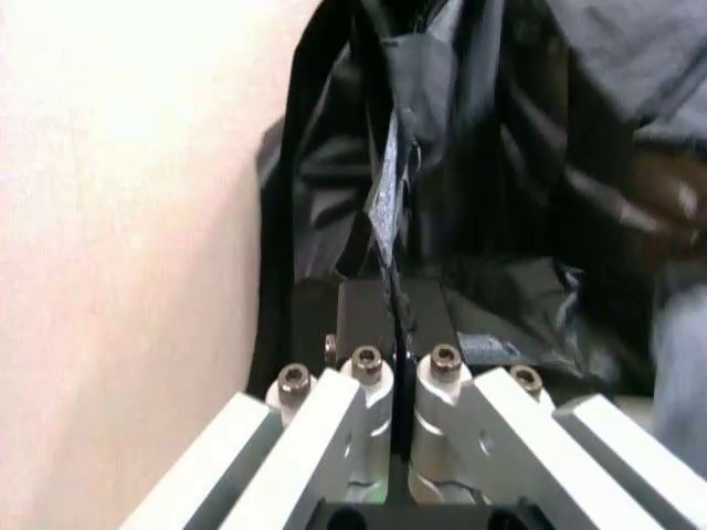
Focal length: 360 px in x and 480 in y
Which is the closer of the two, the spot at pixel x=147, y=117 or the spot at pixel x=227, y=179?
the spot at pixel x=147, y=117
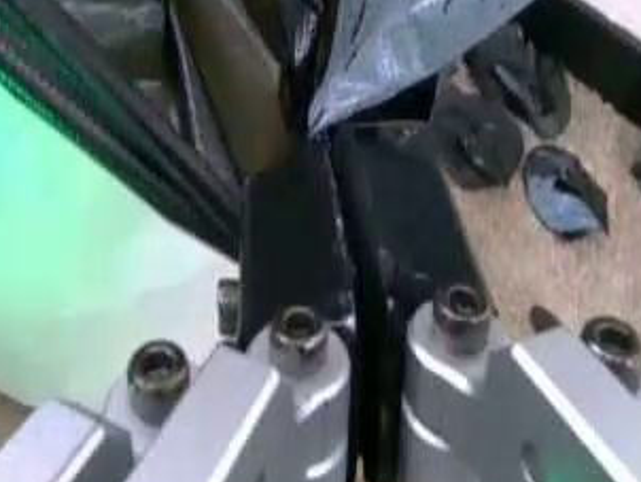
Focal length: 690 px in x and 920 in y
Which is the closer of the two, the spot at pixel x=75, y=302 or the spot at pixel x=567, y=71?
the spot at pixel x=75, y=302
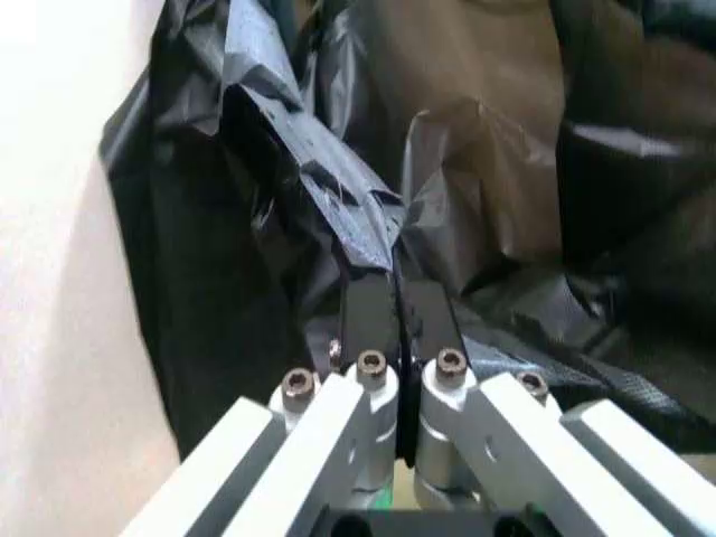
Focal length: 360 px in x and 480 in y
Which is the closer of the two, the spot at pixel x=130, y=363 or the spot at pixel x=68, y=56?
the spot at pixel x=68, y=56
